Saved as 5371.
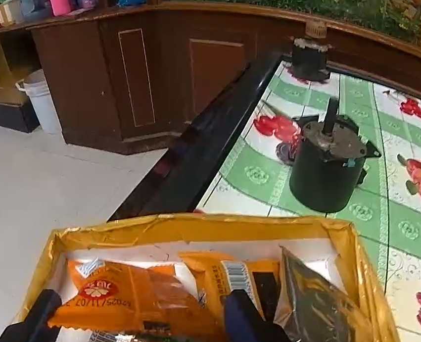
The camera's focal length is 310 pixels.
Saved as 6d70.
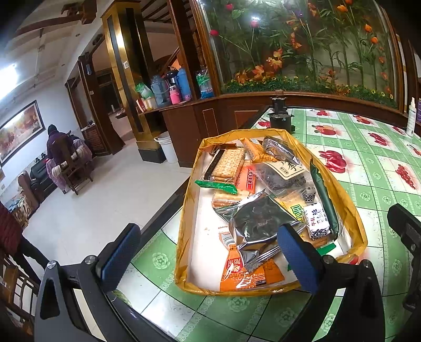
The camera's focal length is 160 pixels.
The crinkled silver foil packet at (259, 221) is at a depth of 15 cm.
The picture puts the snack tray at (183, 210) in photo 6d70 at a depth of 18 cm.
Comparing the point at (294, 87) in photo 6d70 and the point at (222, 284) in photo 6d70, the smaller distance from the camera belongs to the point at (222, 284) in photo 6d70.
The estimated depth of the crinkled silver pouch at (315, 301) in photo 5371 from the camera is 13 cm.
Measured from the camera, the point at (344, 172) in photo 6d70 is 22 cm away.
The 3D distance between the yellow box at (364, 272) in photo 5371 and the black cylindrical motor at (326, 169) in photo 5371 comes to 8 cm.
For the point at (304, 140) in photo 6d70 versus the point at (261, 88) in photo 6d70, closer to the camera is the point at (304, 140) in photo 6d70.
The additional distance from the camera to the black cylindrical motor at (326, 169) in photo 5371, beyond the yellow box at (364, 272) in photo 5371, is 6 cm.
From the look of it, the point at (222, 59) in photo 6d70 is 119 cm from the camera.
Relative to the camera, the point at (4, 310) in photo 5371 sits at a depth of 84 cm.
